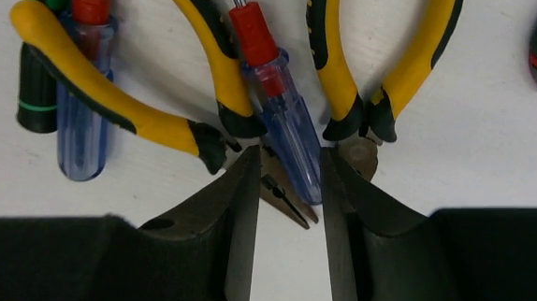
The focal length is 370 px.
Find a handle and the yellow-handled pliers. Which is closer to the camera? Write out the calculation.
Handle: pixel (34, 21), depth ≈ 12.2 cm
Yellow-handled pliers: pixel (352, 116), depth ≈ 16.0 cm
Depths: 12.2 < 16.0
Closer to the camera: handle
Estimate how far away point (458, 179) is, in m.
0.20
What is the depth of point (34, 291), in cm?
3.0
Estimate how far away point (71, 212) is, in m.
0.21
